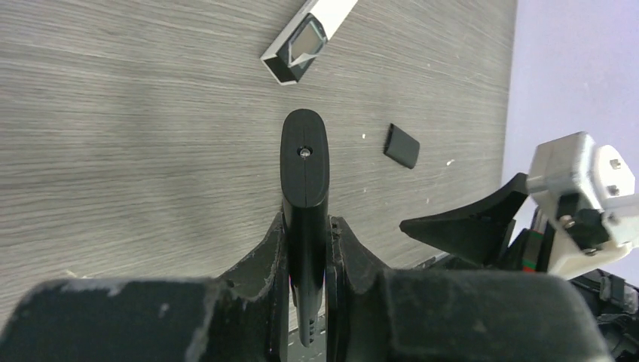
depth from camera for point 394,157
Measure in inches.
16 inches
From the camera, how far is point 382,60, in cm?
38 centimetres
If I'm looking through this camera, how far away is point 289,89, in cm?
29 centimetres
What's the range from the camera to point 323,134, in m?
0.10 metres
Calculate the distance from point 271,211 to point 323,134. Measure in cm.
19 centimetres
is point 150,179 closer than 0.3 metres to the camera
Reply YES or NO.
YES
